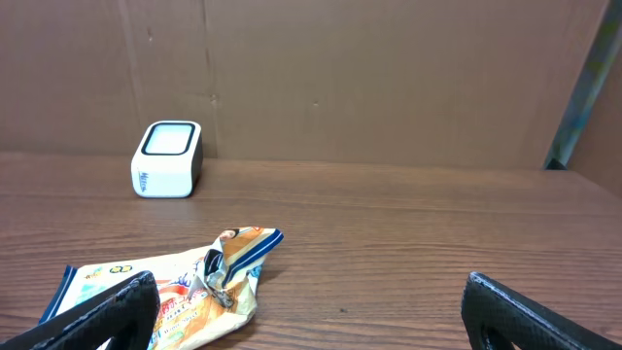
Of the spot at x=351, y=108 and the spot at x=509, y=300, the one with the larger depth is the spot at x=351, y=108.
The spot at x=212, y=234 appears at a camera distance of 41.3 centimetres.
The vector from the spot at x=509, y=300 to the spot at x=387, y=118 has a length of 55.8 centimetres.
The z-distance from the camera to the spot at x=269, y=31 is 54.1 centimetres.
